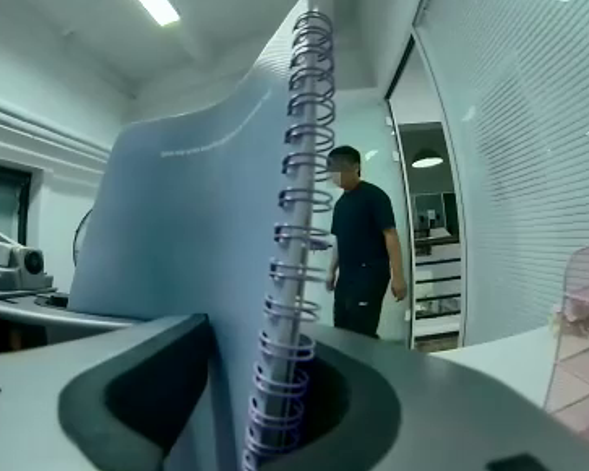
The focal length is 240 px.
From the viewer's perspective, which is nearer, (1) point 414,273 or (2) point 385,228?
(2) point 385,228

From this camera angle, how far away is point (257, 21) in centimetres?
194.2

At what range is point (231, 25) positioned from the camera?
1903mm

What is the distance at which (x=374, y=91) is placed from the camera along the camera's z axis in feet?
6.597

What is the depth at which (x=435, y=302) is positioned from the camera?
8.060ft

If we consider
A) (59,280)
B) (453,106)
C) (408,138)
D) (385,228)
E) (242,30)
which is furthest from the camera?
(408,138)

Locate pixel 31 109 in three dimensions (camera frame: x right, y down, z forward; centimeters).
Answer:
(-219.9, -102.3, 115.2)

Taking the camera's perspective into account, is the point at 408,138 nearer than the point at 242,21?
No

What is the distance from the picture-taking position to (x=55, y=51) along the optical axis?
1.194m

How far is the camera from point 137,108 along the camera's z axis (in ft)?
7.828

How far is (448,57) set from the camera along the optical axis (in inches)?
38.28

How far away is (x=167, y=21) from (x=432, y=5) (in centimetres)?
170.5

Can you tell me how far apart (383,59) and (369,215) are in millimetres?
1372

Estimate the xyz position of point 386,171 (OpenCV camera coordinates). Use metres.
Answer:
(0.783, -0.511, 2.005)

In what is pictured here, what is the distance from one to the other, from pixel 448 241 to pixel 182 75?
3669 mm

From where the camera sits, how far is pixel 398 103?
2.125m

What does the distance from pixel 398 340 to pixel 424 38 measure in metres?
2.143

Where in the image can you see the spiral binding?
(292, 276)
